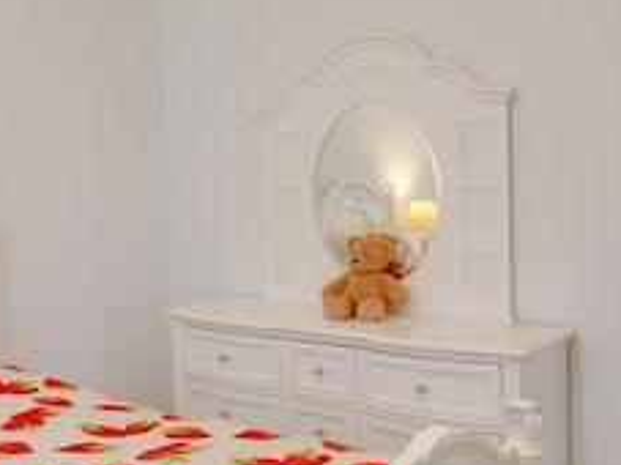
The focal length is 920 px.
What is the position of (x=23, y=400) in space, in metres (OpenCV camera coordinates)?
(-0.89, 0.52, 2.74)

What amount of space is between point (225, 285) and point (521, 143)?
1.40 meters

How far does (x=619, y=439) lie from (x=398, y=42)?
5.05 ft

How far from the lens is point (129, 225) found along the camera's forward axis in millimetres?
4014

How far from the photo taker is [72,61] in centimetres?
372

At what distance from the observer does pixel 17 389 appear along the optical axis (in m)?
2.85

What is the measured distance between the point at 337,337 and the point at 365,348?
10cm

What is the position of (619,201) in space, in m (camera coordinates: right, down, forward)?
(0.96, -0.10, 3.16)

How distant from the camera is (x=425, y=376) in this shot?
9.97 feet

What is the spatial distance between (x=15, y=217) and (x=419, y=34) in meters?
1.68

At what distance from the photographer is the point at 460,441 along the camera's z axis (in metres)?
1.88

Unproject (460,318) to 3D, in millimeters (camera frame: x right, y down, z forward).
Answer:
(507, 301, 3408)

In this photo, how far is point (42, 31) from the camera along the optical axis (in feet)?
11.8

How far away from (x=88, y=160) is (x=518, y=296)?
178 centimetres

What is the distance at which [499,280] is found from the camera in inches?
132

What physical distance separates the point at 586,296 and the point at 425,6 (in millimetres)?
1158

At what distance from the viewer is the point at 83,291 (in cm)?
378

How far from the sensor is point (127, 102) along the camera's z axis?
4.00m
